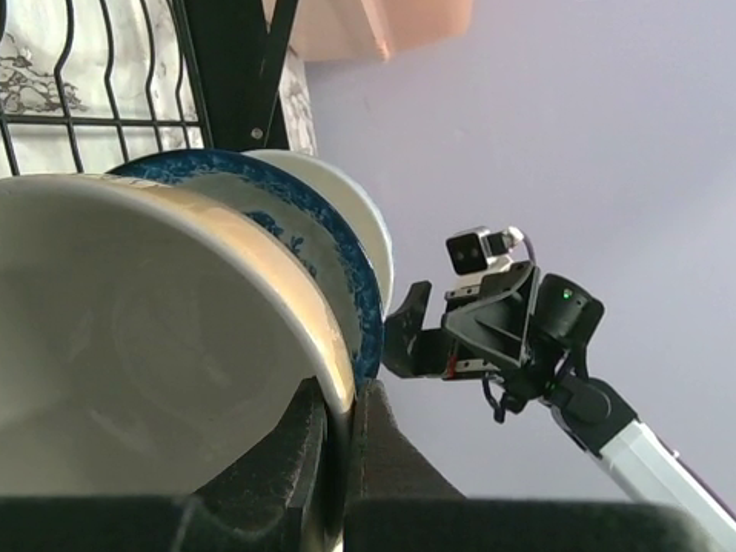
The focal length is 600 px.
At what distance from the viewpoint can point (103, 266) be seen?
15.0 cm

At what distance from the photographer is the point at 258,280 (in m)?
0.114

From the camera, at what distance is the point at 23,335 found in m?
0.150

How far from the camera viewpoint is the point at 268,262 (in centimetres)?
12.2

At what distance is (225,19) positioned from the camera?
33.8 centimetres

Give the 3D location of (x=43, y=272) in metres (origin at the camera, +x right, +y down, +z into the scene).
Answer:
(-0.077, -0.001, 0.144)

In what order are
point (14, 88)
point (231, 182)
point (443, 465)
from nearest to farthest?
point (231, 182)
point (14, 88)
point (443, 465)

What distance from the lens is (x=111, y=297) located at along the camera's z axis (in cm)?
15.7

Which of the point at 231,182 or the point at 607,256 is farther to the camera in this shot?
the point at 607,256

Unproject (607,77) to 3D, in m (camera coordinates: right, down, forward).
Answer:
(0.314, -0.258, 0.798)

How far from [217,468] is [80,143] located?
0.171 meters

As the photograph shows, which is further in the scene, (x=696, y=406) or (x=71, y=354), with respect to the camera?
(x=696, y=406)

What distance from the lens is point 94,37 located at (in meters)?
0.290

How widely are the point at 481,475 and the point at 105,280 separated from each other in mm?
820

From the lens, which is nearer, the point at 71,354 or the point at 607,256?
the point at 71,354

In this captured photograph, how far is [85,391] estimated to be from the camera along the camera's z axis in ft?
0.534

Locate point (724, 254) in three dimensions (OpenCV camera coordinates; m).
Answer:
(0.474, -0.028, 0.795)

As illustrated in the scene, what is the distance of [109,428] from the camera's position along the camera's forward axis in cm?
16.5

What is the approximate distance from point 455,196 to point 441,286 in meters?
0.127

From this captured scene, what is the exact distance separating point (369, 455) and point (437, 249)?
2.518 feet

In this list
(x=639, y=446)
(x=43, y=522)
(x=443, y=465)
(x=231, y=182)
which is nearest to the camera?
(x=43, y=522)

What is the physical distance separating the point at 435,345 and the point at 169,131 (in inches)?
12.38

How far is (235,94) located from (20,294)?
22.7 centimetres
